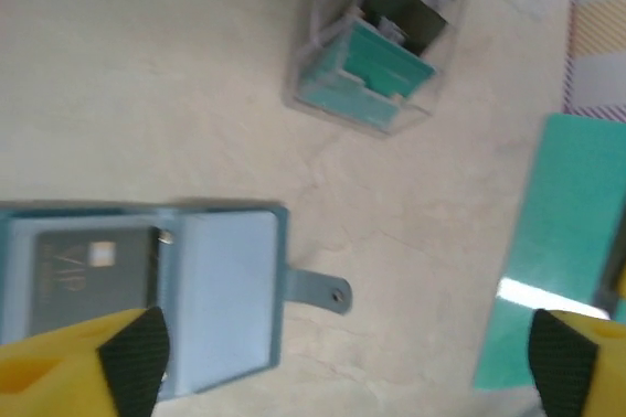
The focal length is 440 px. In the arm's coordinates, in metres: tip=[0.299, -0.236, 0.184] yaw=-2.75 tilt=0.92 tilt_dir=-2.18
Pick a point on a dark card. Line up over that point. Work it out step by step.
Dark card: at (92, 273)
Going straight down, the gripper lands at: (96, 245)
Offset right in the image ≈ -0.002 m
Offset up in the image ≈ -0.013 m
Image right, in the arm's axes = (cos(yaw), sin(yaw)) = (cos(-2.75), sin(-2.75)) = (-0.924, -0.382)
Image up, in the arm's axes = (-sin(yaw), cos(yaw)) = (0.382, -0.924)
Move = offset right × image right + offset up × image up = -0.002 × (-0.924, -0.382) + (-0.013) × (0.382, -0.924) = (-0.003, 0.013) m
Target = tip + move = (0.299, -0.236) + (-0.003, 0.013) = (0.296, -0.223) m
Distance to move = √((-0.003)² + 0.013²) = 0.013 m
Lined up before moving (within 0.02 m)? 0.013 < 0.02, so yes
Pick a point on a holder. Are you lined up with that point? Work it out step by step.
Holder: at (219, 289)
Going straight down, the gripper lands at: (96, 245)
Offset right in the image ≈ 0.063 m
Offset up in the image ≈ -0.034 m
Image right, in the arm's axes = (cos(yaw), sin(yaw)) = (cos(-2.75), sin(-2.75)) = (-0.924, -0.382)
Image up, in the arm's axes = (-sin(yaw), cos(yaw)) = (0.382, -0.924)
Move = offset right × image right + offset up × image up = 0.063 × (-0.924, -0.382) + (-0.034) × (0.382, -0.924) = (-0.071, 0.007) m
Target = tip + move = (0.299, -0.236) + (-0.071, 0.007) = (0.228, -0.229) m
Distance to move = √((-0.071)² + 0.007²) = 0.071 m
Lined up (within 0.02 m)? 0.071 ≥ 0.02, so no
